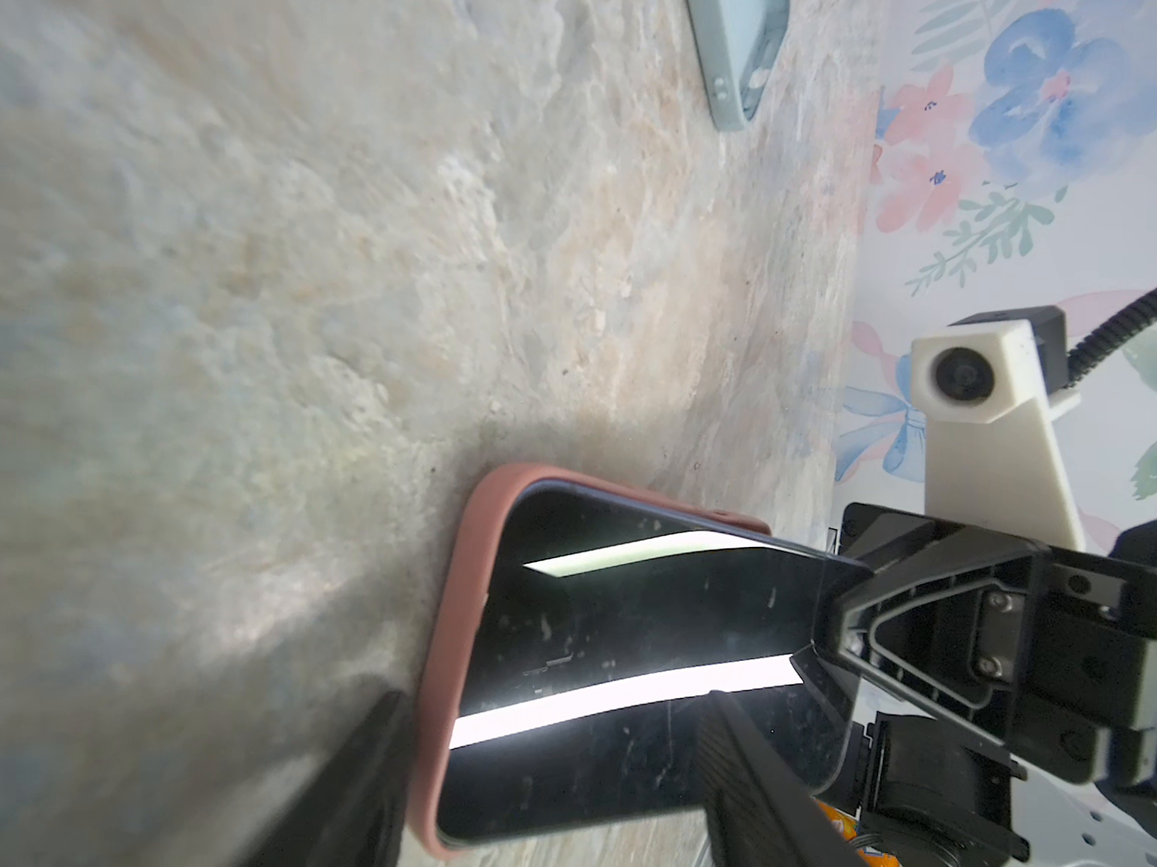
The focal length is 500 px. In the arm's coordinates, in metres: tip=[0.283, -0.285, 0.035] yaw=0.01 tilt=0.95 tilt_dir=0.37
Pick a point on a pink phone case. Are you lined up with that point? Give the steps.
Pink phone case: pixel (476, 545)
Spot straight below the gripper: (509, 695)
Gap right in the picture ≈ -0.001 m
Gap up in the picture ≈ 0.028 m
Picture right, in the arm's axes = (cos(yaw), sin(yaw)) = (cos(0.01), sin(0.01)) = (1.000, 0.010)
Picture up, in the arm's axes = (-sin(yaw), cos(yaw)) = (-0.010, 1.000)
Move = gap right · picture right + gap up · picture up = -0.001 · (1.000, 0.010) + 0.028 · (-0.010, 1.000) = (-0.001, 0.028) m
Goal = tip + move = (0.283, -0.285) + (-0.001, 0.028) = (0.282, -0.257) m
Length of the move = √((-0.001)² + 0.028²) = 0.028 m
Lined up (within 0.02 m)? 0.028 ≥ 0.02, so no
